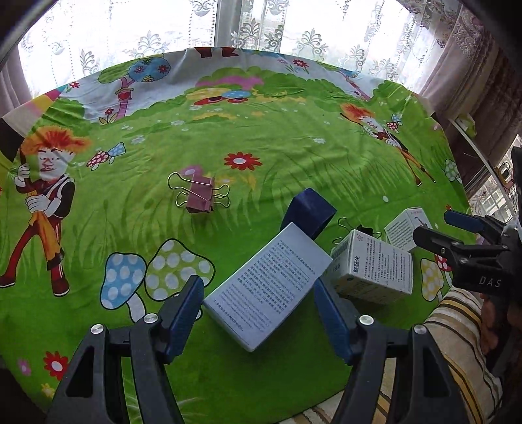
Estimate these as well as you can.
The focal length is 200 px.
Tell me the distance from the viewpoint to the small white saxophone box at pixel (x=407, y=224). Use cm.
approx. 16.5 cm
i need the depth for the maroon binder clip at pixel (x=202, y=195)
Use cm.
approx. 16.5 cm
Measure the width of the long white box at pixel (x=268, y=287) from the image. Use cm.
approx. 4.2 cm
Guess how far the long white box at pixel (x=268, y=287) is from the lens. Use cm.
approx. 11.7 cm
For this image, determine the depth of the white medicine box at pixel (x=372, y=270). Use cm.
approx. 12.8 cm
